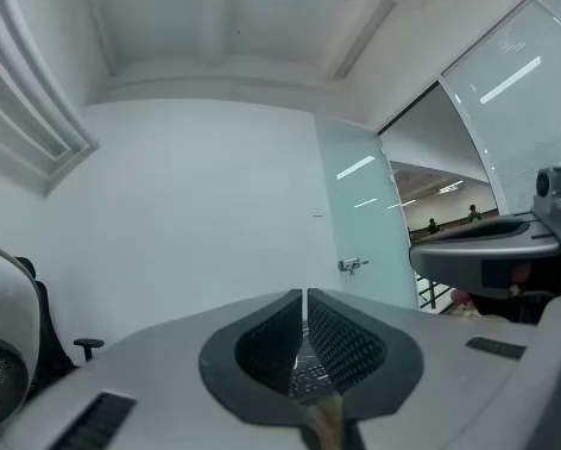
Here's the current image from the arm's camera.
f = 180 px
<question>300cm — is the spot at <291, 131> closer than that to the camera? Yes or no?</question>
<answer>yes</answer>
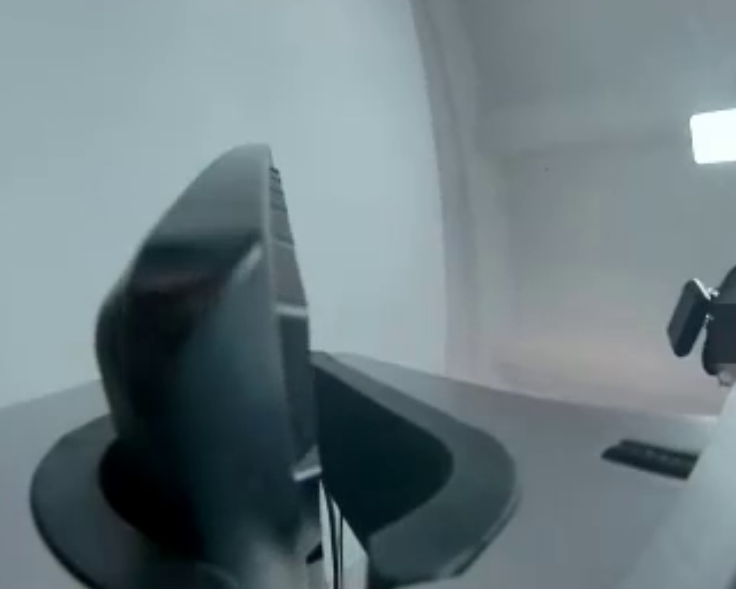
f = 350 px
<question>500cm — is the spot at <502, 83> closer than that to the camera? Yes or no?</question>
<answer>yes</answer>
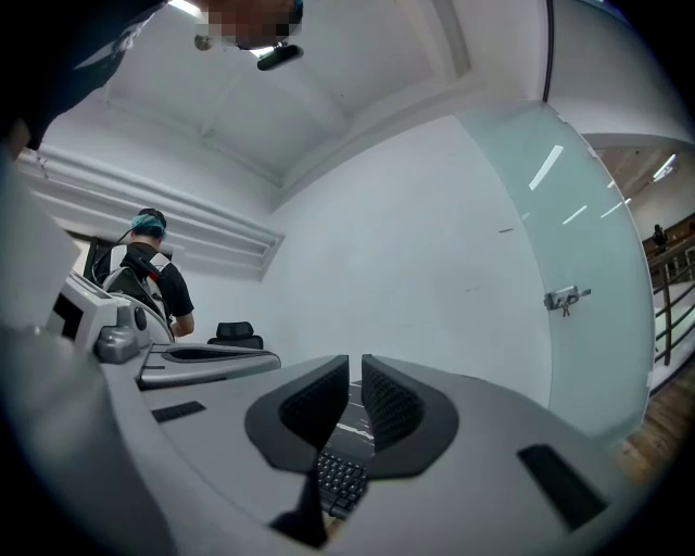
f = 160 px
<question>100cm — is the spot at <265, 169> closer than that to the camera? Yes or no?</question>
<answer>no</answer>
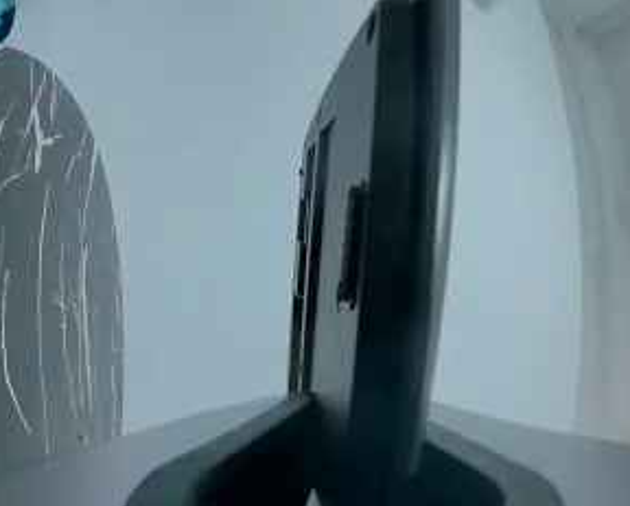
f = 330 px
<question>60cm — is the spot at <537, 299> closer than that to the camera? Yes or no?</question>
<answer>no</answer>
